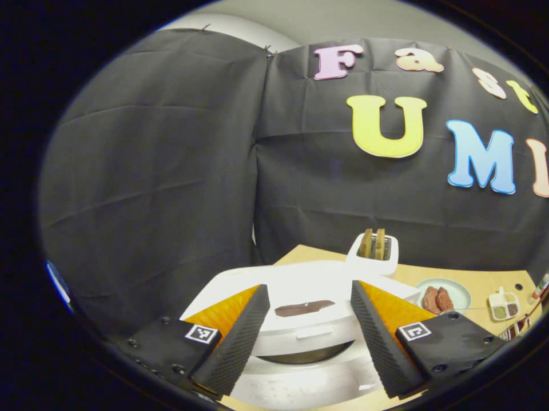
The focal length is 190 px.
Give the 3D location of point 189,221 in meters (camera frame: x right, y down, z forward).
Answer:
(-0.390, 0.078, 0.769)

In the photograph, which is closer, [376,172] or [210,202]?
[376,172]

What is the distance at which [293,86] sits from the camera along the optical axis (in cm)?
83.9

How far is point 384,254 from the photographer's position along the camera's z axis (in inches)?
17.19

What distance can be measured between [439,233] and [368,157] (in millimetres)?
497

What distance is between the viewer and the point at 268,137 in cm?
94.7

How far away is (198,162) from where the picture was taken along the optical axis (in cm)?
76.2

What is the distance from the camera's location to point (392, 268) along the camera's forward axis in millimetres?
360

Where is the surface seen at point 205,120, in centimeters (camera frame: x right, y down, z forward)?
(-34.3, -44.7, 73.7)

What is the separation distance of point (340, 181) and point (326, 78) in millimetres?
665

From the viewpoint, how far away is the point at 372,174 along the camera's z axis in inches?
26.92

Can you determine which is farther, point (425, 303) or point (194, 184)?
point (194, 184)

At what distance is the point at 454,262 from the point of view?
472 mm

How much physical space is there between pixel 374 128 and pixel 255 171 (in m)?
0.67

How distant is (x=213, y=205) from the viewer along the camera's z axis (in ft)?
2.79

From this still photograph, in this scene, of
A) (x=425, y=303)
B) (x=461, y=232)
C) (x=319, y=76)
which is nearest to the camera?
(x=425, y=303)

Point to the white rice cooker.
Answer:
(306, 319)

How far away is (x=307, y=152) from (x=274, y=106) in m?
0.40
